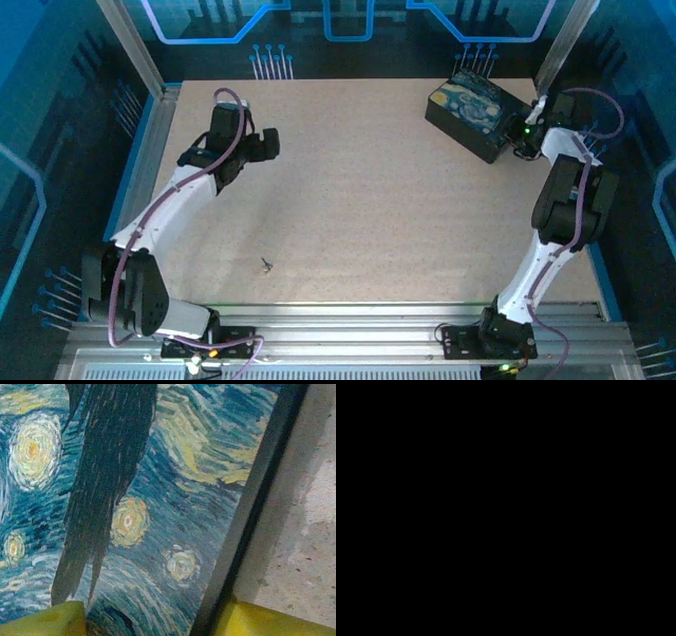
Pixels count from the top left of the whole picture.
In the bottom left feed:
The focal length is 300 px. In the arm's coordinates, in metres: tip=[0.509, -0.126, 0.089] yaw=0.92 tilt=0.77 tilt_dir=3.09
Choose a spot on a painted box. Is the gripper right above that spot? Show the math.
Painted box: at (60, 472)
Spot straight below the gripper: (156, 616)
Error right in the image ≈ -0.031 m
Error up in the image ≈ 0.047 m
Image right, in the arm's axes = (cos(yaw), sin(yaw)) = (cos(0.92), sin(0.92)) = (0.606, 0.796)
Image up, in the arm's axes = (-sin(yaw), cos(yaw)) = (-0.796, 0.606)
Move = error right · image right + error up · image up = -0.031 · (0.606, 0.796) + 0.047 · (-0.796, 0.606) = (-0.056, 0.004) m
Goal = tip + move = (0.509, -0.126) + (-0.056, 0.004) = (0.453, -0.122) m
Length of the move = √((-0.056)² + 0.004²) = 0.056 m
Lined up (within 0.02 m)? 0.056 ≥ 0.02, so no
